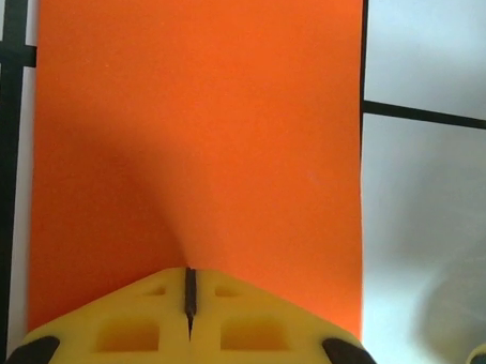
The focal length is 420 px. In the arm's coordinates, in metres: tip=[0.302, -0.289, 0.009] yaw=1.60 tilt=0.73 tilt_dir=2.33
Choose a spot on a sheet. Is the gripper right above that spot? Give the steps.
Sheet: pixel (197, 91)
Where the gripper would land: (183, 286)
Gap right in the image ~ 0.003 m
Gap up in the image ~ 0.045 m
Image right, in the arm's axes = (cos(yaw), sin(yaw)) = (cos(1.60), sin(1.60)) = (-0.029, 1.000)
Image up, in the arm's axes = (-sin(yaw), cos(yaw)) = (-1.000, -0.029)
Move = gap right * image right + gap up * image up = 0.003 * (-0.029, 1.000) + 0.045 * (-1.000, -0.029) = (-0.045, 0.002) m
Target = tip + move = (0.302, -0.289) + (-0.045, 0.002) = (0.257, -0.287) m
Length of the move = sqrt((-0.045)**2 + 0.002**2) = 0.045 m
Lined up (within 0.02 m)? 0.045 >= 0.02, so no
